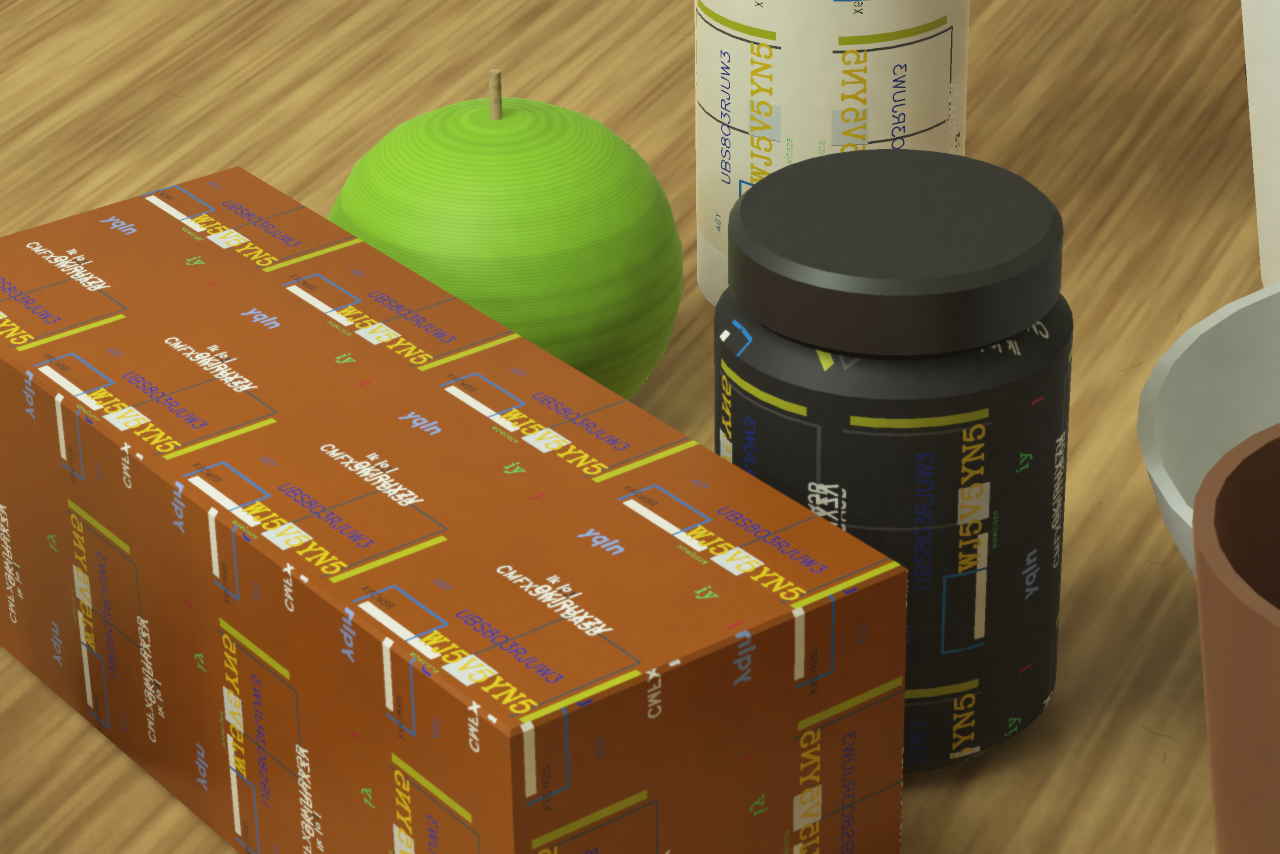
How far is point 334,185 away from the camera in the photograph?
0.845 meters

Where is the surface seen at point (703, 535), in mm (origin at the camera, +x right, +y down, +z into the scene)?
(10, 17, 554)

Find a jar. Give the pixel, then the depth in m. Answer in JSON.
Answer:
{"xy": [914, 408], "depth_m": 0.574}

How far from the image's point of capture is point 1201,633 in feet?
1.617

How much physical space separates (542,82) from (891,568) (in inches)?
14.93

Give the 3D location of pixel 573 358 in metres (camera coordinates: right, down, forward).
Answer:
(-0.013, -0.014, 0.691)

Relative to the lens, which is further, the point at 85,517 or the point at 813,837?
the point at 85,517

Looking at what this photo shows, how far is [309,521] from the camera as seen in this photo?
56.0 centimetres

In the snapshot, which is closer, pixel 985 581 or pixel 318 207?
pixel 985 581

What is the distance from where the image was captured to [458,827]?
52.6cm

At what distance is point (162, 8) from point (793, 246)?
41.2 cm

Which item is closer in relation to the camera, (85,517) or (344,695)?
(344,695)

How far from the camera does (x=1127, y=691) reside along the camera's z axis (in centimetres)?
63.8

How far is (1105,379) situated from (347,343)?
0.202 metres

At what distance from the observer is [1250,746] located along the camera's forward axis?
48.0 centimetres

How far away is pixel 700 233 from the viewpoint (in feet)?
2.567

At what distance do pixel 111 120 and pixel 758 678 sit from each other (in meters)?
0.399

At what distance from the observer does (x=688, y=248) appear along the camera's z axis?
0.810m
